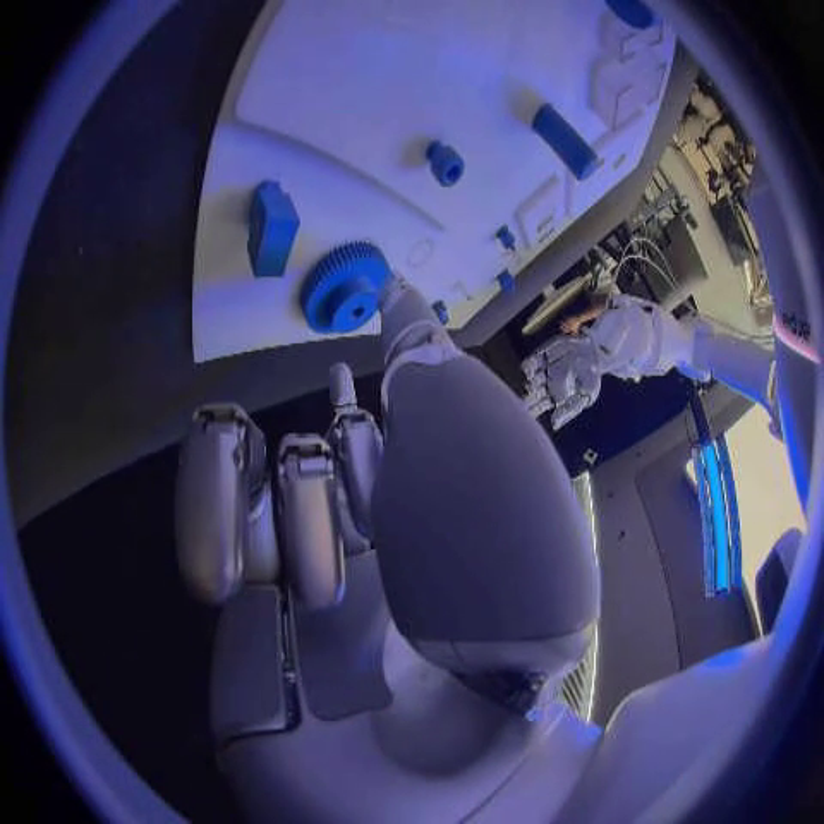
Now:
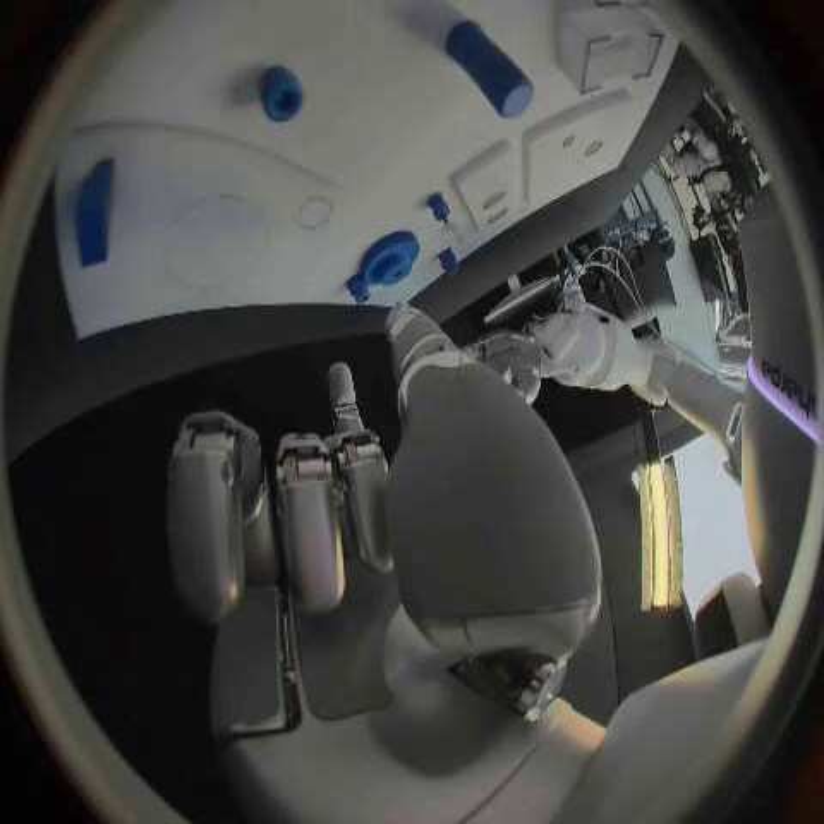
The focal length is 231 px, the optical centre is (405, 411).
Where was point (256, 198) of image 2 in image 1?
[384, 240]
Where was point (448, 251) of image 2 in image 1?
[506, 271]
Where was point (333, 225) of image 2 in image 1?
[430, 262]
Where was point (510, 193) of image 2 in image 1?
[556, 214]
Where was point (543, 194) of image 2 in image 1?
[580, 208]
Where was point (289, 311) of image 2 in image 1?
[376, 341]
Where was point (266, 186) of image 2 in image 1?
[393, 230]
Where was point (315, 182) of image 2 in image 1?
[426, 227]
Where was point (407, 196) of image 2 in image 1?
[484, 231]
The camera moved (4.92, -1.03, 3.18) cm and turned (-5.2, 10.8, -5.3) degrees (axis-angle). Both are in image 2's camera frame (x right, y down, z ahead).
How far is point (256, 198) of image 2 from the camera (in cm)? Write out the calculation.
Same point in image 1: (384, 240)
Lens distortion: too large to triangulate
Depth: about 8.5 cm
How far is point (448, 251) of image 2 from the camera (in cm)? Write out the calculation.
Same point in image 1: (506, 271)
Lens distortion: too large to triangulate
Depth: about 26.1 cm
